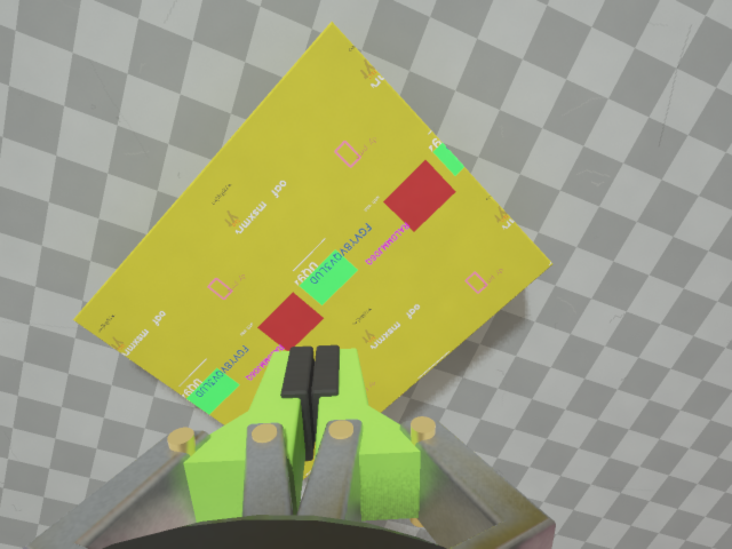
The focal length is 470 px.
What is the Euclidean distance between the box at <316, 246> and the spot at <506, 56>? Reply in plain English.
It comes to 12.0 centimetres.
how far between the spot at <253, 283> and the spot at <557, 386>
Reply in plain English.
Around 18.7 centimetres, point to point.
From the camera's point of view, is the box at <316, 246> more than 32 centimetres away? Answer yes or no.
no
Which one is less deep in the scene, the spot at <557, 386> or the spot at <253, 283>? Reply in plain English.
The nearer one is the spot at <253, 283>.
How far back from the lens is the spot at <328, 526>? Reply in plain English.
4.1 centimetres.
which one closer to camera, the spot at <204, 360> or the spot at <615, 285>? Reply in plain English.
It's the spot at <204, 360>.
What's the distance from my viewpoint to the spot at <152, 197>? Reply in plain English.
Around 22.2 centimetres.
